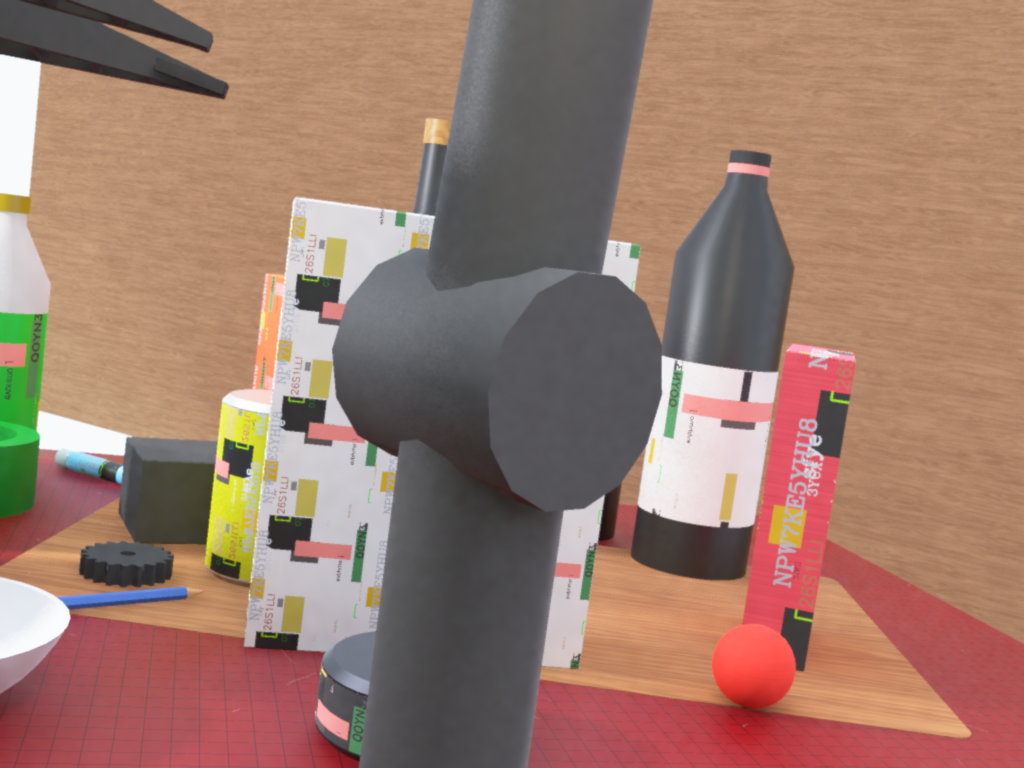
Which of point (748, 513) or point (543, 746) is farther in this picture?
point (748, 513)

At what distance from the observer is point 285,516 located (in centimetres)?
61.5

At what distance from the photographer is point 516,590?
350 mm

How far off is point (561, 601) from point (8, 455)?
0.392m

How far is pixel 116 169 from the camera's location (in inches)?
215.92

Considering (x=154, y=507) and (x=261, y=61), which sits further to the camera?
(x=261, y=61)

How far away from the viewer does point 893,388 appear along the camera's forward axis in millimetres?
3796

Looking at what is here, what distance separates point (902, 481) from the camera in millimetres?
3791

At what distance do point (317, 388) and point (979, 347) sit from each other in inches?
134.21

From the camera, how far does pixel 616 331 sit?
343 millimetres

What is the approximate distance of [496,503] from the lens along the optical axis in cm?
34.4

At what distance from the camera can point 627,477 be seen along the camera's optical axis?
4262 mm

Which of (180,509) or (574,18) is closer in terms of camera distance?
(574,18)

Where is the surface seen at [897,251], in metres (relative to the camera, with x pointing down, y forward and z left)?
(-0.412, 3.777, -1.198)

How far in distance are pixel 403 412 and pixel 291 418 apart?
0.901 feet

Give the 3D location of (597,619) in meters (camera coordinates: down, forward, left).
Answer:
(0.146, 0.752, -0.053)

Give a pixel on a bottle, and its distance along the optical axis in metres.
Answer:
[716, 383], 0.868 metres

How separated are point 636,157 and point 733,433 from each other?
11.305 feet
